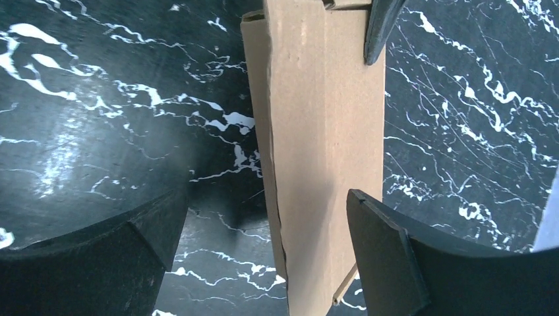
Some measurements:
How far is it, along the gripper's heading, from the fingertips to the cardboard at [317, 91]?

About 1.2 in.

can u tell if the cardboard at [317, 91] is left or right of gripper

Right.

